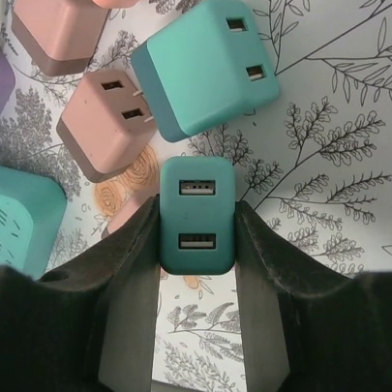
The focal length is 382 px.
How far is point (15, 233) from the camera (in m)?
0.28
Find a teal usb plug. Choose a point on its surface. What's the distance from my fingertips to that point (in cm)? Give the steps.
Where the fingertips would meet: pixel (198, 207), depth ≈ 14.9 cm
Teal usb plug: pixel (198, 203), depth ≈ 12.8 cm
Ahead = object depth - fingertip depth = 12.8 - 14.9 = -2.1 cm
Right of the fingertips ≈ 0.0 cm
Down from the fingertips ≈ -0.4 cm
Distance = √(ahead² + right² + down²) = √((-2.1)² + 0.0² + (-0.4)²) = 2.1 cm
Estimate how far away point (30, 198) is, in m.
0.26
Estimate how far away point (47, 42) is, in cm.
18.5
